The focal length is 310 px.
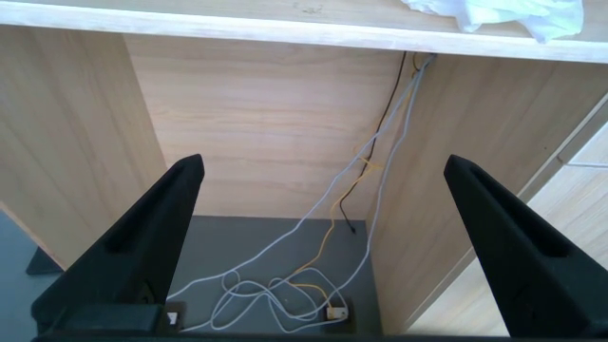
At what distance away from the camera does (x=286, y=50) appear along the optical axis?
809mm

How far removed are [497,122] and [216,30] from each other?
482 millimetres

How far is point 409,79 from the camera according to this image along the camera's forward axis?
83.5 cm

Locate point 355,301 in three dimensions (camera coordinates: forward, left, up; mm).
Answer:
(1103, -170, -417)

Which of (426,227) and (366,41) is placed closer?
(366,41)

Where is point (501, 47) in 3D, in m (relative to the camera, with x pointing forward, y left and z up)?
(0.264, -0.157, 0.105)

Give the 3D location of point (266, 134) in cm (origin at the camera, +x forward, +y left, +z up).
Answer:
(99.2, 11.7, 13.1)

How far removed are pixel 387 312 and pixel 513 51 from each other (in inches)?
36.44

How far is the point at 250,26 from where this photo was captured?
0.837 ft

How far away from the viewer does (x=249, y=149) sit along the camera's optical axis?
3.398 feet

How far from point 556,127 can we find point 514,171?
3.55 inches

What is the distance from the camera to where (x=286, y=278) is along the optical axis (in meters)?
1.135

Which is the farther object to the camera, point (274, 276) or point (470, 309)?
point (274, 276)

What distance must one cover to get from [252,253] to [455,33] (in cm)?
105.6

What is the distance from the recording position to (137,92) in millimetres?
866

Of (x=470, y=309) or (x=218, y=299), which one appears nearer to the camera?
(x=470, y=309)

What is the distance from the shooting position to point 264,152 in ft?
3.432

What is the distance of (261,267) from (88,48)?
813mm

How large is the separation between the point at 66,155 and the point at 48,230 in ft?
0.444

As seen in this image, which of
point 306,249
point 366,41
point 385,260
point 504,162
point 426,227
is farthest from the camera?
point 306,249

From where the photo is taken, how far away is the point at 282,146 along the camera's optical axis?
3.374 feet

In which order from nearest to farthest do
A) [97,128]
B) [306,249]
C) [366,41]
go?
[366,41], [97,128], [306,249]

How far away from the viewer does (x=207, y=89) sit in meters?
0.882
